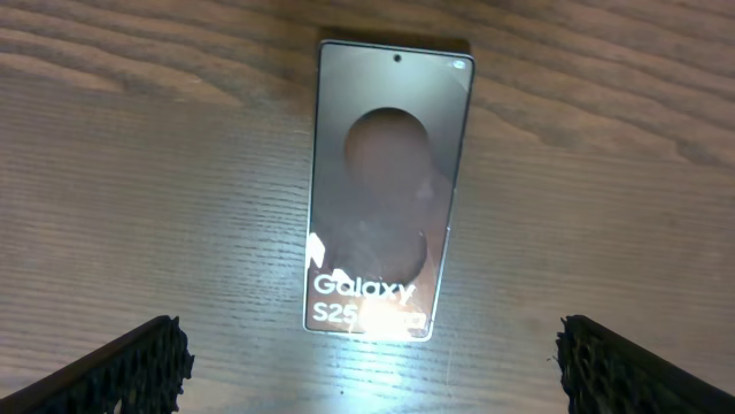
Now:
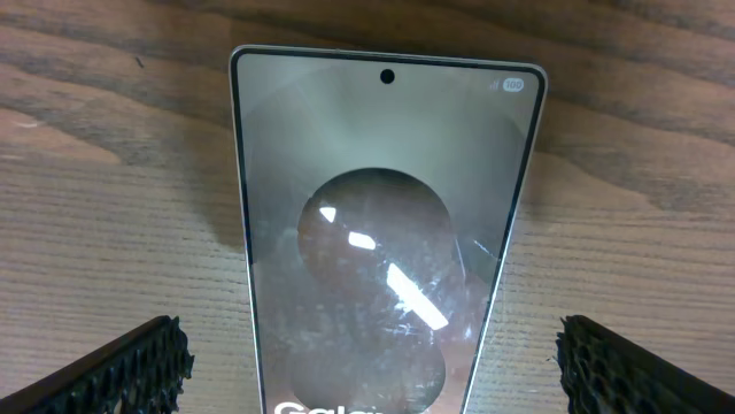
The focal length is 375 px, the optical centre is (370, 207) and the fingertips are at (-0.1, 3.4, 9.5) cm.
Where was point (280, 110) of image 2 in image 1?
[341, 76]
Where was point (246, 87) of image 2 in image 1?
[324, 63]
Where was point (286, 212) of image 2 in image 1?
[337, 135]
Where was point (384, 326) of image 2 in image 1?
[390, 211]
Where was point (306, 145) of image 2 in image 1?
[352, 95]
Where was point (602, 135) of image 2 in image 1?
[511, 98]
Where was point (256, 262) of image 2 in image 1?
[317, 169]
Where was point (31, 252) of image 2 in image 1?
[175, 164]
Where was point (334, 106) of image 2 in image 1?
[369, 73]
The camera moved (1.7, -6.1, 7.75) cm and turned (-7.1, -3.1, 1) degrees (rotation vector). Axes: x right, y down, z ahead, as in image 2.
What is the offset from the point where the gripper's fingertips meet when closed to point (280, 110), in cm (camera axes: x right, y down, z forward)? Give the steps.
Same point in image 1: (341, 76)
Lens distortion: small
Without the rotation = (341, 76) rotated by (7.1, 3.1, -1) degrees = (358, 22)
Parallax in y = 22 - 110 = -88 px
Pixels from centre = 22 - 207 = -185 px
Depth = (focal length × move down - pixels from centre × move ahead) / parallax = (375 × (-6.1) - (-185) × 7.75) / (-88) = (-2287.5 - (-1433.75)) / (-88) = -853.75 / (-88) = 9.7 cm
Right of the camera = (x - centre x) × depth / focal length = (280 - 370) × 9.7 / 375 = -2.3 cm
Down from the camera = (y - centre y) × depth / focal length = (110 - 207) × 9.7 / 375 = -2.5 cm
From the fingertips = (right, down, depth) - fingertips = (-2.3, -2.5, 9.7) - (-0.1, 3.4, 9.5) = (-2.2, -5.9, 0.2) cm
If I closed now, would that point be between the fingertips? no
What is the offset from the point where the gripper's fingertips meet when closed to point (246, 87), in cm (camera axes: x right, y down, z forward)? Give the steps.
Same point in image 1: (324, 63)
Lens distortion: small
Without the rotation = (324, 63) rotated by (7.1, 3.1, -1) degrees = (339, 8)
Parallax in x = 339 - 246 = 93 px
Pixels from centre = 339 - 370 = -31 px
Depth = (focal length × move right - pixels from centre × move ahead) / parallax = (375 × 1.7 - (-31) × 7.75) / 93 = (637.5 - (-240.25)) / 93 = 877.75 / 93 = 9.4 cm
Right of the camera = (x - centre x) × depth / focal length = (246 - 370) × 9.4 / 375 = -3.1 cm
Down from the camera = (y - centre y) × depth / focal length = (87 - 207) × 9.4 / 375 = -3.0 cm
From the fingertips = (right, down, depth) - fingertips = (-3.1, -3.0, 9.4) - (-0.1, 3.4, 9.5) = (-3.0, -6.4, -0.1) cm
If I closed now, would that point be between the fingertips? no
